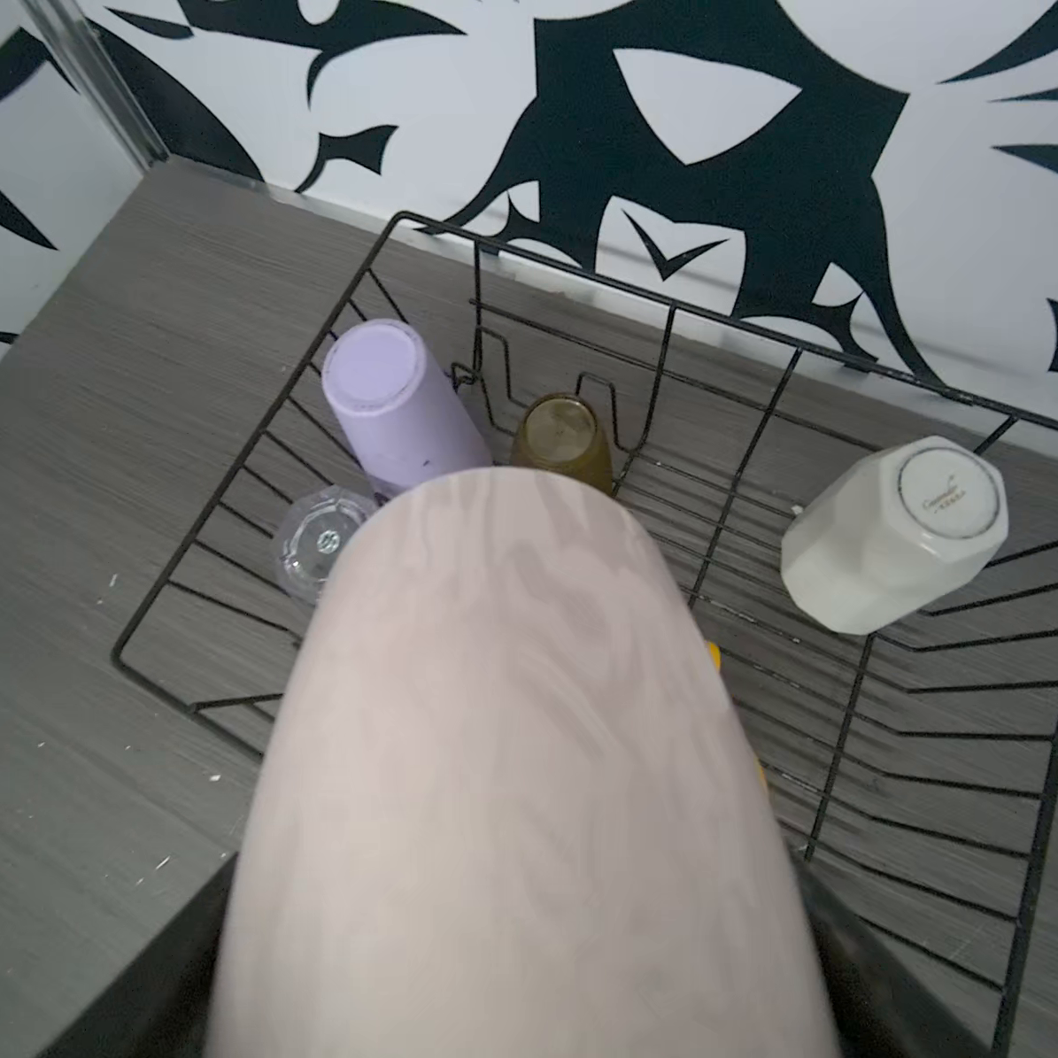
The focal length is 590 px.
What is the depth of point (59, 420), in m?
0.54
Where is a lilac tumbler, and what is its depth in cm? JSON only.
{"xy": [409, 429], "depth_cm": 33.6}
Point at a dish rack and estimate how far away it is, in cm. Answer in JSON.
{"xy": [911, 724], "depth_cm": 38.1}
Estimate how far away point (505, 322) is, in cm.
52.2
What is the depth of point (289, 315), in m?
0.55
